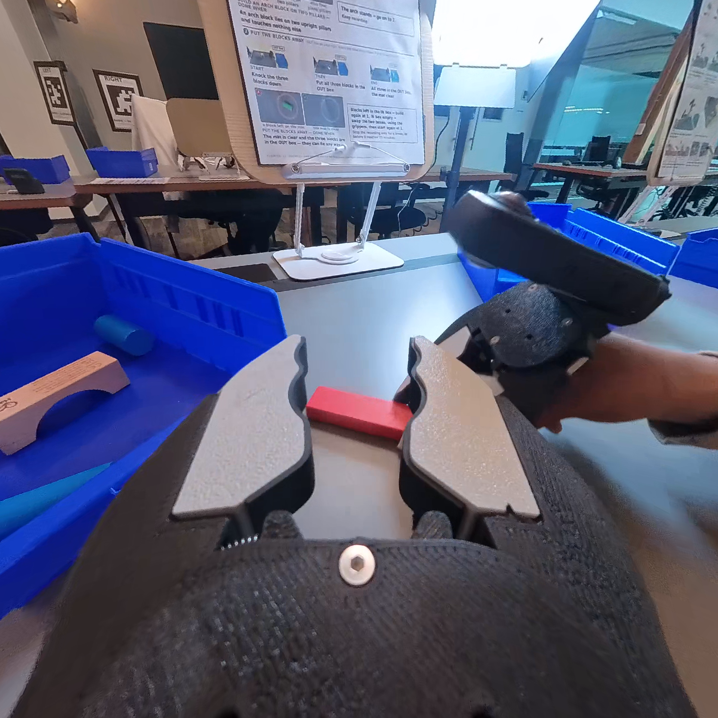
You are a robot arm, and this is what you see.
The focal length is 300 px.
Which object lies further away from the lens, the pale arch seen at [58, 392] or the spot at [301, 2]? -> the spot at [301, 2]
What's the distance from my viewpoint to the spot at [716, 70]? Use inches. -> 32.0 in
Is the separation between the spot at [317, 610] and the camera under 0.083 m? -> yes
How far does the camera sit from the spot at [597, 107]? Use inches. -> 179.1 in
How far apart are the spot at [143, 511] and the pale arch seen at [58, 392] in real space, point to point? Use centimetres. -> 25.9 cm
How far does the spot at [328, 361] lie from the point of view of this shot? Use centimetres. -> 33.1 cm
